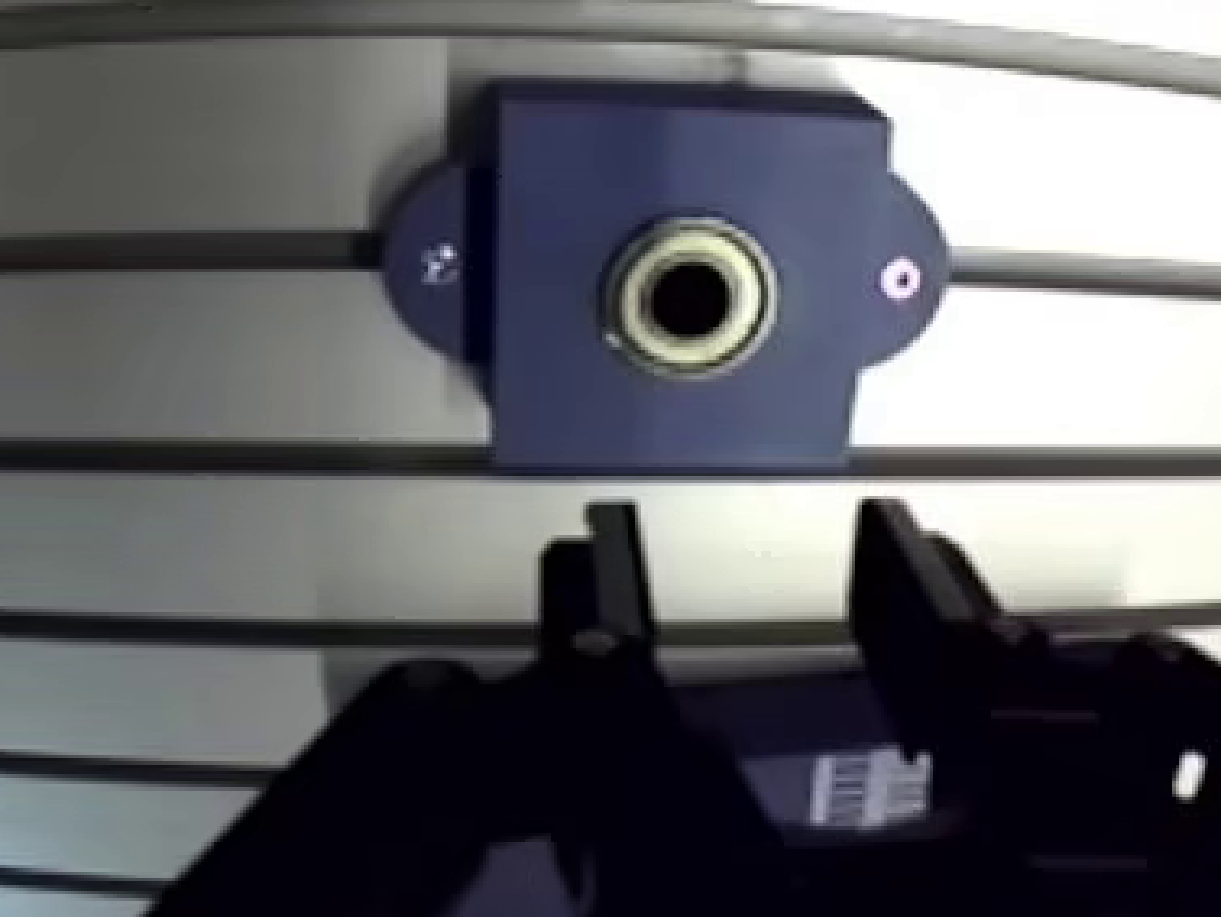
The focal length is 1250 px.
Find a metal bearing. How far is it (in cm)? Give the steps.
Pixel: (694, 290)
Edge pixels: (604, 298), (775, 298)
Apparent size = 775 - 604 = 171 px
Real size ≈ 3.4 cm
Distance from the camera = focal length * real size / apparent size = 1250 * 3.4 / 171 = 24.9 cm
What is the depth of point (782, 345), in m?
0.245
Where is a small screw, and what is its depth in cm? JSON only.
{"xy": [435, 260], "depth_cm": 24.9}
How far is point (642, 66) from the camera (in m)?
0.241
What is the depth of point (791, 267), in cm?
23.7
